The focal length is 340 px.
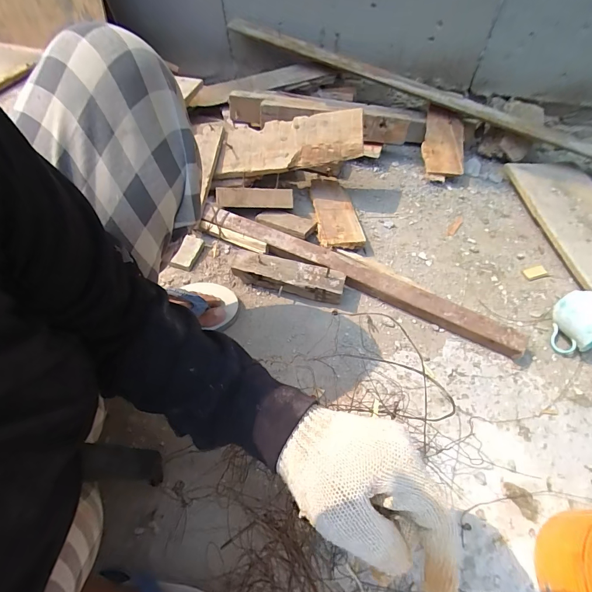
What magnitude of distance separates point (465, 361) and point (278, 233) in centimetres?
38.5

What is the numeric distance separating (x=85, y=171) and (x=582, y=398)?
677 millimetres

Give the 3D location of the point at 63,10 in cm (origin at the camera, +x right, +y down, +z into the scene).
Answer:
(-57.2, -70.4, 83.1)

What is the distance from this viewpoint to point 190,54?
1101 mm

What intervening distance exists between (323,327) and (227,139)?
0.455 metres

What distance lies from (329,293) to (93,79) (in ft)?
1.322

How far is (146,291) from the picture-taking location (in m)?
0.286

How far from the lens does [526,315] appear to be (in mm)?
569

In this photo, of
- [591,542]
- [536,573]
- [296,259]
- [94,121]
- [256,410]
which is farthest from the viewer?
[296,259]

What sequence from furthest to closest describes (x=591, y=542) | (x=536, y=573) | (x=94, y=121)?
(x=536, y=573) > (x=591, y=542) > (x=94, y=121)

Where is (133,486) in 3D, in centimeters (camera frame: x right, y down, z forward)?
(-21.5, 25.1, 44.5)

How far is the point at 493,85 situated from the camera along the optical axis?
28.91 inches

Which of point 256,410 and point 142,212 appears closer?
point 256,410

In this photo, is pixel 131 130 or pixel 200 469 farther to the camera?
pixel 200 469

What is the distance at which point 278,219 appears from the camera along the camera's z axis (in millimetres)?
681

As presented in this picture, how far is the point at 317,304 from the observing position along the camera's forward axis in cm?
60.4

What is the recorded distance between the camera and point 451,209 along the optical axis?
700 millimetres

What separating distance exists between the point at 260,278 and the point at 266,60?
62.8 cm

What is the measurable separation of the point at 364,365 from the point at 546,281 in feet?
1.245

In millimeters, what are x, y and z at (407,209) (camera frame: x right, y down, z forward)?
(234, -182, 711)

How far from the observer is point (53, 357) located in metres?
0.191

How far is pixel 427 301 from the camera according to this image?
54.4 centimetres

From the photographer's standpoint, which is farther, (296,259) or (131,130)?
(296,259)
